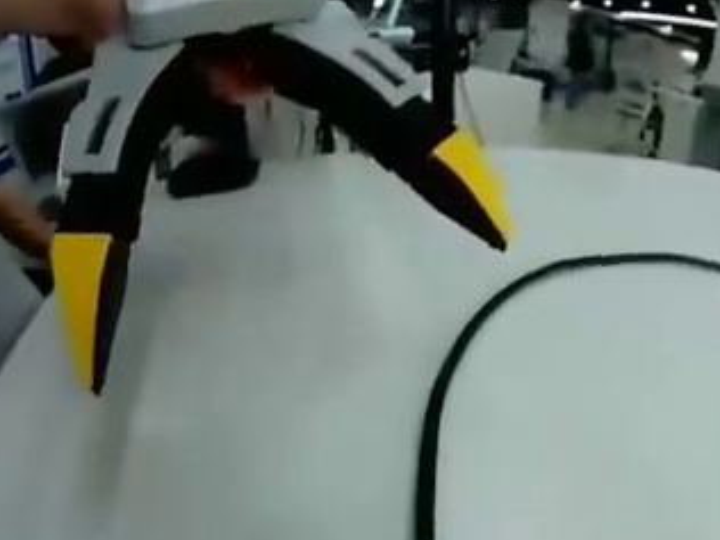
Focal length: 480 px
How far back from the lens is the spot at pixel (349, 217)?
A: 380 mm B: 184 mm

A

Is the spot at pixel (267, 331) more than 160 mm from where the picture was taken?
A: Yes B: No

A

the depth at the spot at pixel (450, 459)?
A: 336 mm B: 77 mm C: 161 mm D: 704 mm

C

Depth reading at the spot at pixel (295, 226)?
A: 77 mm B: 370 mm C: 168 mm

B

